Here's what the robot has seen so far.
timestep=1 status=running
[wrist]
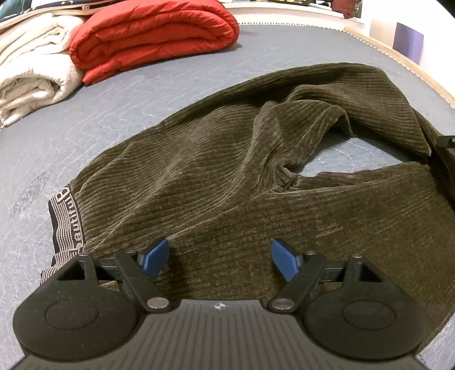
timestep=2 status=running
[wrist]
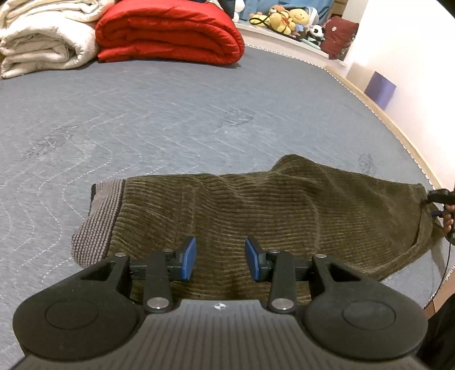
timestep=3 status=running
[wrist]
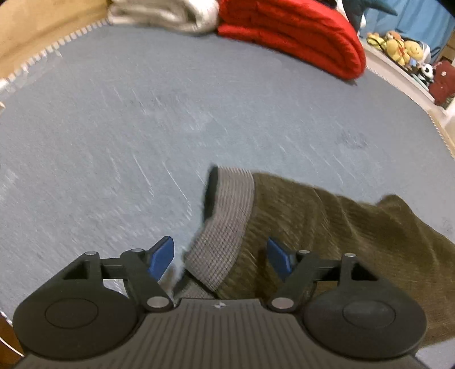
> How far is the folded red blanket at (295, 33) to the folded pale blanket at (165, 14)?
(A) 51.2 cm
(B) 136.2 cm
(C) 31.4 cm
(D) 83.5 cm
A
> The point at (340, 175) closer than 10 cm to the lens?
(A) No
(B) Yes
A
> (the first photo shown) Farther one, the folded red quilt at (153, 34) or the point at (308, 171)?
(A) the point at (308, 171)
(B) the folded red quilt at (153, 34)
B
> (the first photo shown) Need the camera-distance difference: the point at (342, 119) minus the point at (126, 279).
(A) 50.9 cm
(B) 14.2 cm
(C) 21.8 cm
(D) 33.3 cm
C
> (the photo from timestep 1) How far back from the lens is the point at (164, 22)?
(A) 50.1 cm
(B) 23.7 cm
A
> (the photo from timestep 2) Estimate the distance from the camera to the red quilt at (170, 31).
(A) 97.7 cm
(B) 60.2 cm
B
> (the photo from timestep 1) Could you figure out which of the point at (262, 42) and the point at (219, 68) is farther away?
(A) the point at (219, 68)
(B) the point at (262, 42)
B
